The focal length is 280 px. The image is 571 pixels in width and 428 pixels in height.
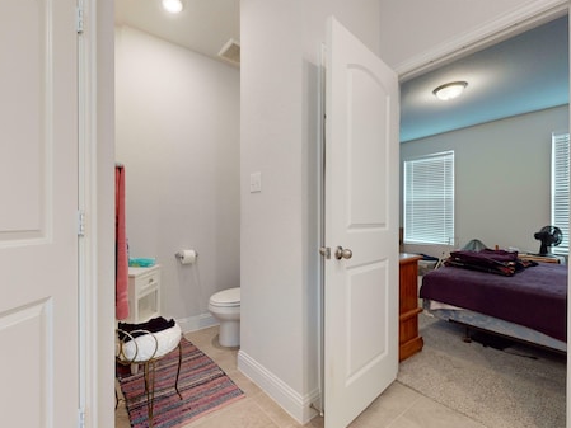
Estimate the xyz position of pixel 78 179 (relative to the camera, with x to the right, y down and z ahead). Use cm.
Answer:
(-74, -12, 90)

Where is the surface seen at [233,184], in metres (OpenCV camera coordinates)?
(-0.58, -0.30, 2.87)

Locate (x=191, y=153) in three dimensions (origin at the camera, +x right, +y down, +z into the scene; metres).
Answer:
(-0.93, -0.58, 2.58)

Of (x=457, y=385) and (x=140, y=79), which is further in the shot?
(x=140, y=79)

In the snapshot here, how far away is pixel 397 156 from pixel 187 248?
1.88 m

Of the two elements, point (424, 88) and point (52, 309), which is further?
point (424, 88)

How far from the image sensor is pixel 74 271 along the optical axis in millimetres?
882

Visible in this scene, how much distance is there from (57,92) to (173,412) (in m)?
1.59

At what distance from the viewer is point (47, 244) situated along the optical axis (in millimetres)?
785

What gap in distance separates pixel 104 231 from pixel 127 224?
4.33ft

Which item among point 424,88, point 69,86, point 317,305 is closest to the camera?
point 69,86

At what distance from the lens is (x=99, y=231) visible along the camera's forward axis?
102 cm

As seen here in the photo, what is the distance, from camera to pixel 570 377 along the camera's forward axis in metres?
1.31

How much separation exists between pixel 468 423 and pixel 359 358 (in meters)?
0.67

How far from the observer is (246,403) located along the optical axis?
5.08 ft

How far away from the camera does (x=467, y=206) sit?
5028mm

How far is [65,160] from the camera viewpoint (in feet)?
2.78

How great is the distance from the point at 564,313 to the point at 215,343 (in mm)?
2392

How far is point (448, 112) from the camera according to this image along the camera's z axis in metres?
4.28

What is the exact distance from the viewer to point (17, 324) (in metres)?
0.70

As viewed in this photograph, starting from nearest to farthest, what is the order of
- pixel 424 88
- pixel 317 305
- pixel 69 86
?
pixel 69 86
pixel 317 305
pixel 424 88

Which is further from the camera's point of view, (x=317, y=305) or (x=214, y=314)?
(x=214, y=314)

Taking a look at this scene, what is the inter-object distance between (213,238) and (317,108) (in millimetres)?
1658
